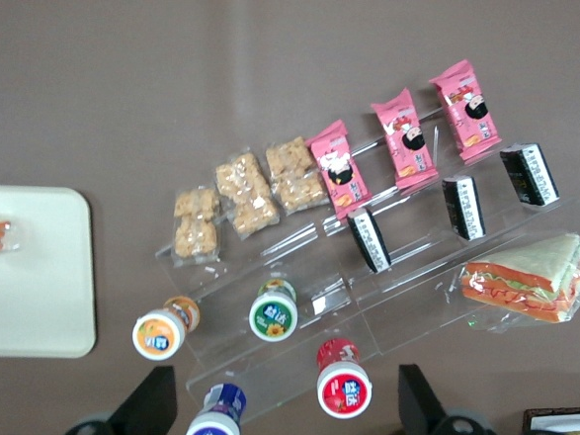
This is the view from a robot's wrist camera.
Does aligning the hand with the sandwich at pixel (539, 279) involve moving right? (Y/N)
Answer:
Y
What's the along-axis gap between the gripper tips and the sandwich at pixel (539, 279)? A rough figure will do.
Answer:
20 centimetres
